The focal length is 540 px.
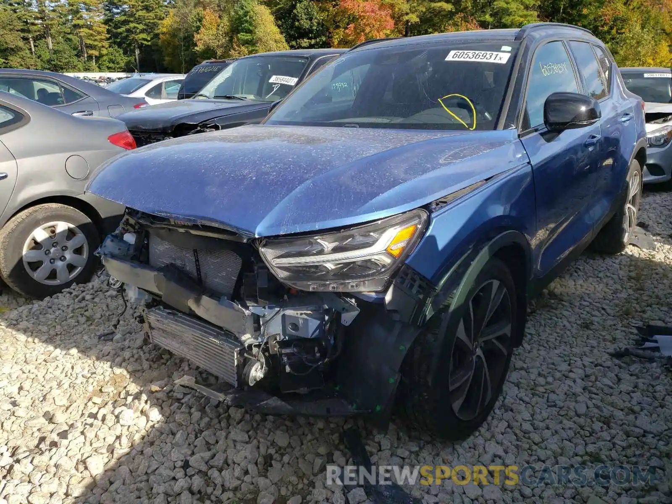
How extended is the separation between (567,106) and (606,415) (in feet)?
5.53

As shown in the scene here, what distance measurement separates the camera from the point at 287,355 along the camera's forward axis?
2174mm

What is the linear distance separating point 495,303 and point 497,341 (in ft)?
0.80

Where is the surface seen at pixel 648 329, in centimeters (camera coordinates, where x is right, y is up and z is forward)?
(220, -54, 379)

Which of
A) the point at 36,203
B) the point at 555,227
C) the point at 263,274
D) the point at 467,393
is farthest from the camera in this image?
the point at 36,203

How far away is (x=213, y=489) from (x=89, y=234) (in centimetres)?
283

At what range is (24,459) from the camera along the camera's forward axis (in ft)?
8.66

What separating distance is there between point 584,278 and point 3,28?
6872 cm

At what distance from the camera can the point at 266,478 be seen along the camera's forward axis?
251 cm

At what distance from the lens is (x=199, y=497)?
244 cm

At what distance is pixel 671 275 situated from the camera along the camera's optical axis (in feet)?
15.6

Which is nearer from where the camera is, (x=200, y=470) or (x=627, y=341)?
(x=200, y=470)

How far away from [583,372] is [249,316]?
89.3 inches

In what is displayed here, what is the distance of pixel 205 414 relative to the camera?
2902 millimetres

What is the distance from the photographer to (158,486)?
246 centimetres

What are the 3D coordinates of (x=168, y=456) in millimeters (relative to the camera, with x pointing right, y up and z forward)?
(-820, -1001, 2643)

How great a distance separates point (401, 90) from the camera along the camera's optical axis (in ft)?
10.9

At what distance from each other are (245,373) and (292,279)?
0.48 meters

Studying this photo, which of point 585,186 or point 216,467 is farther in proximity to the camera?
point 585,186

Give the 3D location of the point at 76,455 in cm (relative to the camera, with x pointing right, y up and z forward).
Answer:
(-128, -100, 265)

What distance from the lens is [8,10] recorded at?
62.7 meters

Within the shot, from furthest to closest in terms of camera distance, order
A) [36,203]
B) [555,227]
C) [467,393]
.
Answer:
1. [36,203]
2. [555,227]
3. [467,393]

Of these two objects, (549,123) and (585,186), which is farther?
(585,186)
